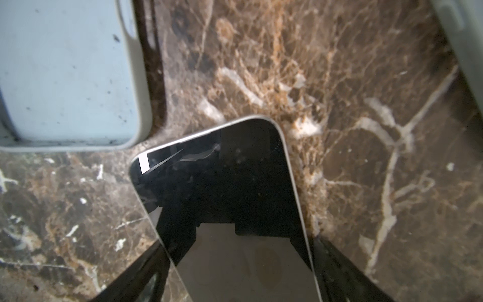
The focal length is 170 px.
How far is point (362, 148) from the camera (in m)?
0.082
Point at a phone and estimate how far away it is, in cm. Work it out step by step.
Pixel: (213, 184)
Edge pixels: (160, 238), (299, 205)
Size in pixels = √((299 - 160)² + (238 - 205)²) = 143 px
Physical size ≈ 7.8 cm
Depth = focal length · physical size / size in pixels = 170 · 7.8 / 143 = 9.3 cm
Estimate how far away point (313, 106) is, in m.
0.078
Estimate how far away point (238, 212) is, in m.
0.089
